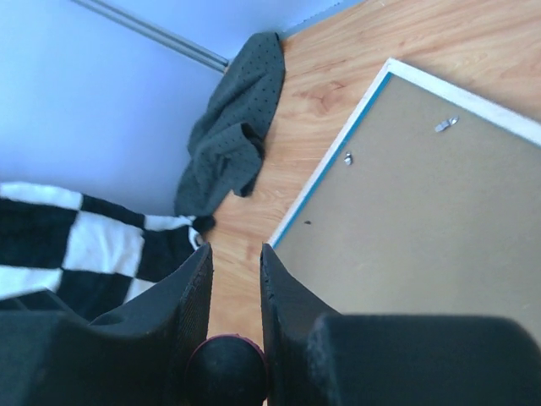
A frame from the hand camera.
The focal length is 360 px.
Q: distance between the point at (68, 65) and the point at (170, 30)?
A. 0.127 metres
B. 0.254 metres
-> B
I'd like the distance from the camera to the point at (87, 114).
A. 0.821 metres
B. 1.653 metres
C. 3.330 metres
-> A
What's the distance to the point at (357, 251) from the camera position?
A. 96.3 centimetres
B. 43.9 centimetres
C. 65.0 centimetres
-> B
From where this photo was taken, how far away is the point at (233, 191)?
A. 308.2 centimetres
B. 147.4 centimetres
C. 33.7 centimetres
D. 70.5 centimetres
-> D
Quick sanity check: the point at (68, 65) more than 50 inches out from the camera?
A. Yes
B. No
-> B
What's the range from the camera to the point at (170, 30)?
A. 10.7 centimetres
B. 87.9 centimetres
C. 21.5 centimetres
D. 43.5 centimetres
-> B
